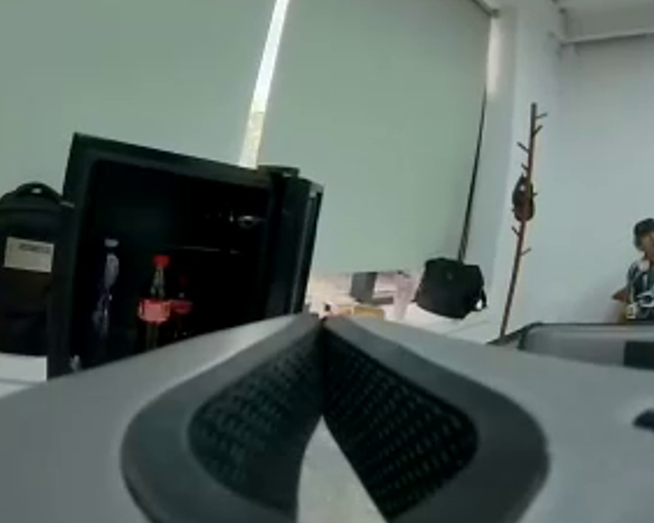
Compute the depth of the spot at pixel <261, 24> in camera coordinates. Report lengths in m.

1.2 m

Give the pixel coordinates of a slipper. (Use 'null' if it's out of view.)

null

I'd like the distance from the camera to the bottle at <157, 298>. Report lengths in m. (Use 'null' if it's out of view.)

0.7 m

